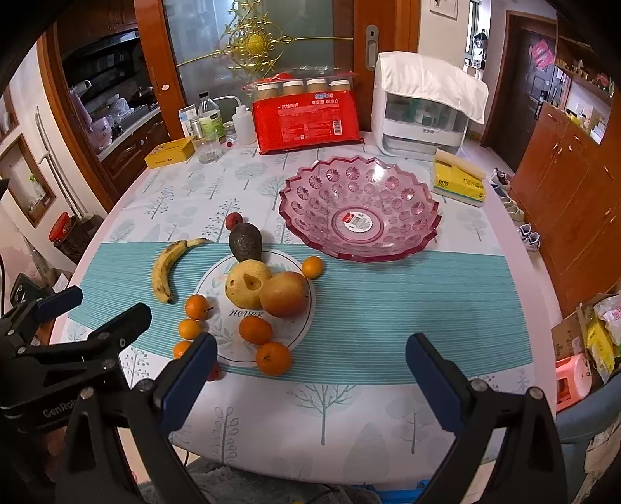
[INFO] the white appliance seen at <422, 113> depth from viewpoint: 46.0 cm.
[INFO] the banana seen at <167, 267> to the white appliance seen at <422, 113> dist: 67.8 cm.
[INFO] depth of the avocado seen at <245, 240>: 36.6 cm.
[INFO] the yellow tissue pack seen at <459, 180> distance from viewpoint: 44.2 cm.
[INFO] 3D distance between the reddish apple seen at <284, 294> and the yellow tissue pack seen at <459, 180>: 46.6 cm.
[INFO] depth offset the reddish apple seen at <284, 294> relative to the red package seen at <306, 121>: -25.3 cm.
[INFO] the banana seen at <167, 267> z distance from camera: 38.0 cm.
